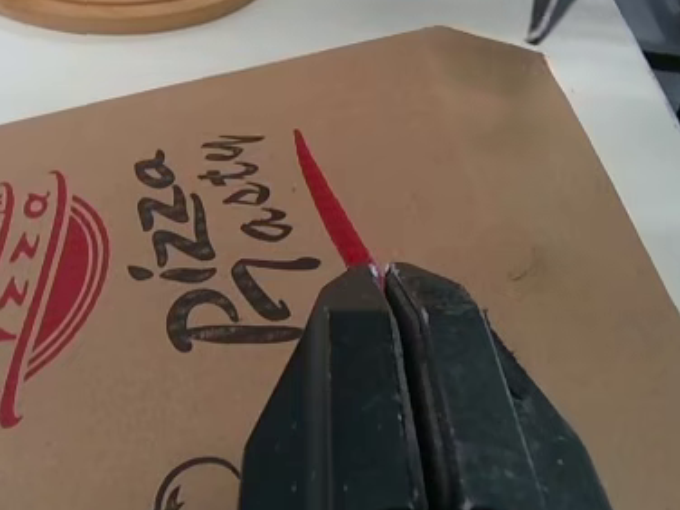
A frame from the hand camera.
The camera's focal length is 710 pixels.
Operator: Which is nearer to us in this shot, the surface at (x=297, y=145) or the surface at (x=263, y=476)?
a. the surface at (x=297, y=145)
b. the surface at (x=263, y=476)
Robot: b
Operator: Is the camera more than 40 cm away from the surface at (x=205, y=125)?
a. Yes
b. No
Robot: b
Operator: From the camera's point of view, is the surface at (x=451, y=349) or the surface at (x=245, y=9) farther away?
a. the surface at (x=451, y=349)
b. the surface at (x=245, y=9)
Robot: b
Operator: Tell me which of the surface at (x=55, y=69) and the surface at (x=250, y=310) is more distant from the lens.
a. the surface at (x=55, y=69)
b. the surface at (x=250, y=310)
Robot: a
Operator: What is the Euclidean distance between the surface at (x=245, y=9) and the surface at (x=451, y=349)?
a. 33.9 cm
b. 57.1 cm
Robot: a
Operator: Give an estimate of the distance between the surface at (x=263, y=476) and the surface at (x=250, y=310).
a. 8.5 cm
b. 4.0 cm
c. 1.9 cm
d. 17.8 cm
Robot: a
